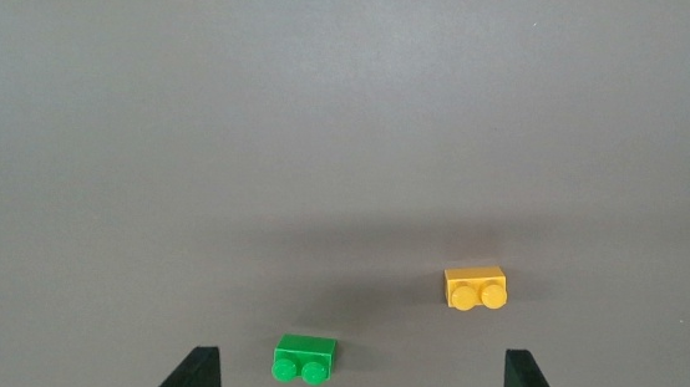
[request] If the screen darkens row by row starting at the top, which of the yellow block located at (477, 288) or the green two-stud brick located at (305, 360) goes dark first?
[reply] the yellow block
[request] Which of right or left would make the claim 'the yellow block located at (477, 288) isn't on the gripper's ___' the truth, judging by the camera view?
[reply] left
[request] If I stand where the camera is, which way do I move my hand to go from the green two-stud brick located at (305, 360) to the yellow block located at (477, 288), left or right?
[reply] right
